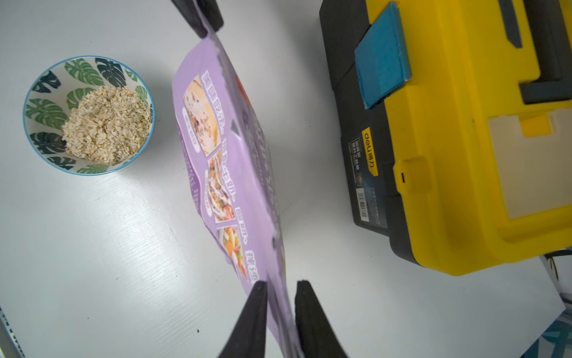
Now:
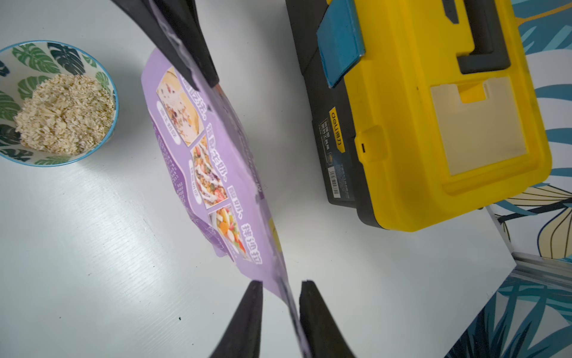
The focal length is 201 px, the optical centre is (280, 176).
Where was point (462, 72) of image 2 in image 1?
[525, 102]
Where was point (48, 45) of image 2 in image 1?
[96, 60]
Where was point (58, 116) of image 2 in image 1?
[100, 127]
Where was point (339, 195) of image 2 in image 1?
[367, 219]
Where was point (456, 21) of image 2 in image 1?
[519, 45]
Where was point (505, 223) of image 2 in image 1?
[553, 259]
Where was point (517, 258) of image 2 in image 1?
[566, 300]
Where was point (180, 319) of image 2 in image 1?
[198, 331]
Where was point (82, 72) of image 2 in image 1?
[123, 84]
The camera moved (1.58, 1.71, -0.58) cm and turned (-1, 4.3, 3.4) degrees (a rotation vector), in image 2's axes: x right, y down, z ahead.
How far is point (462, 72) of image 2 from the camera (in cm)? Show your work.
In image 1: (525, 102)
Lens distortion: small, but non-square pixels can throw off triangulation
Estimated depth ≈ 17.7 cm
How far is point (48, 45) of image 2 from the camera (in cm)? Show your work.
In image 1: (96, 60)
Lens distortion: small, but non-square pixels can throw off triangulation
Estimated depth ≈ 20.9 cm
